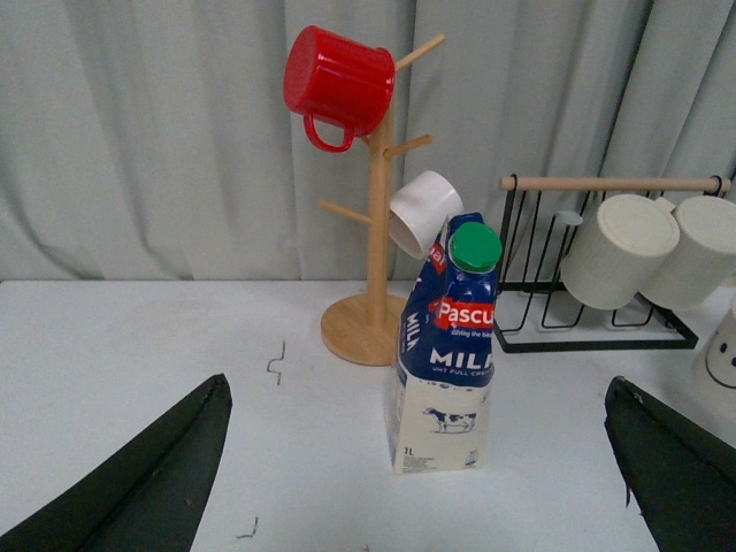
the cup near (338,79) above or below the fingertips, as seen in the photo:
Above
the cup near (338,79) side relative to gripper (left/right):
Left
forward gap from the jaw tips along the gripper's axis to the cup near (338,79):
300 mm
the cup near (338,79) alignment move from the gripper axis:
Left: 31 mm, up: 29 mm
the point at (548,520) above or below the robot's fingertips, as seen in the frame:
Below
